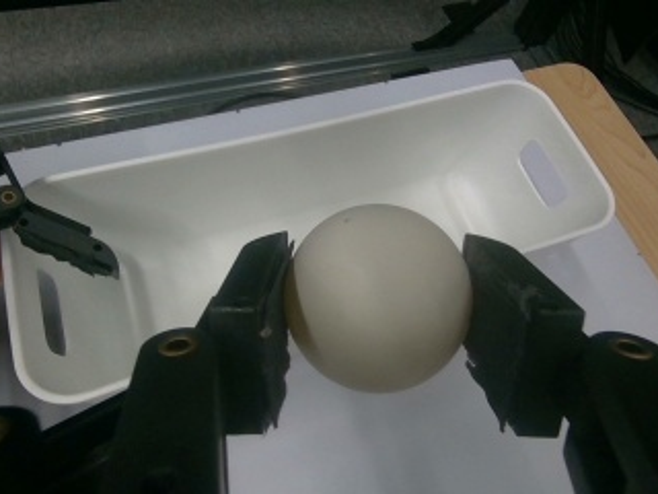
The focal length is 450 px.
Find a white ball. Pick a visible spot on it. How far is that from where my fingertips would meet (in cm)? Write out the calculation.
Where the fingertips would meet: pixel (365, 281), depth ~ 11.2 cm
White ball: pixel (377, 280), depth ~ 8.4 cm
Forward = object depth - fingertip depth = 8.4 - 11.2 = -2.8 cm
Right of the fingertips ~ 0.0 cm
Down from the fingertips ~ -0.2 cm
Straight-line distance = sqrt(forward**2 + right**2 + down**2) = sqrt((-2.8)**2 + 0.0**2 + (-0.2)**2) = 2.8 cm
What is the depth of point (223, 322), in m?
0.07
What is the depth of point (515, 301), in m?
0.08
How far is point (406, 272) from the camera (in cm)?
8.4
